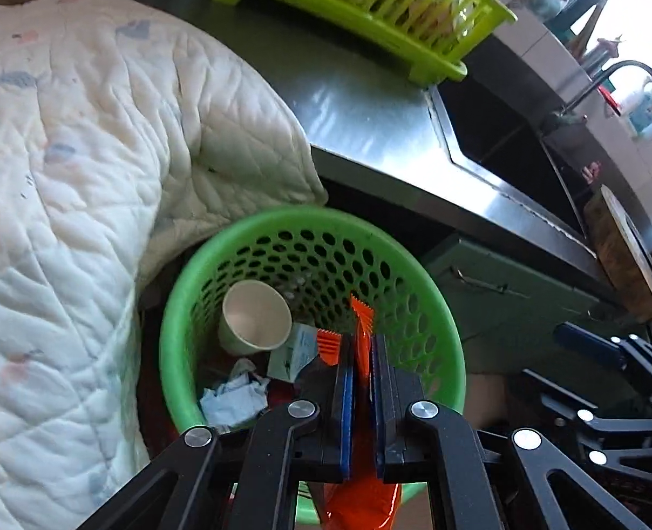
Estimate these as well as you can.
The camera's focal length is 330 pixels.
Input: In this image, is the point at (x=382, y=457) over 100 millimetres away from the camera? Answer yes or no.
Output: No.
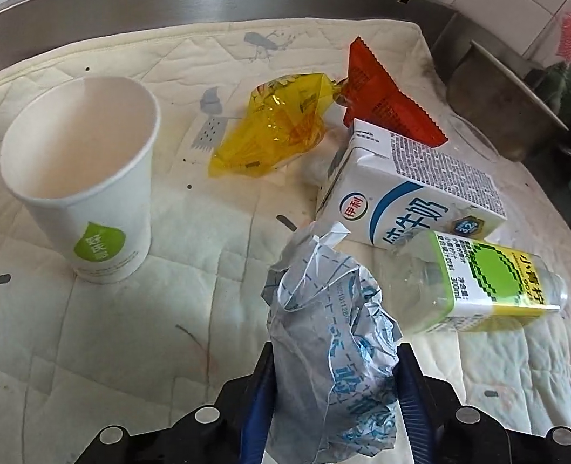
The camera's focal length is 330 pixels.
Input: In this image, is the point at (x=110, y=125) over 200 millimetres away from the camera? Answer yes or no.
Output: No.
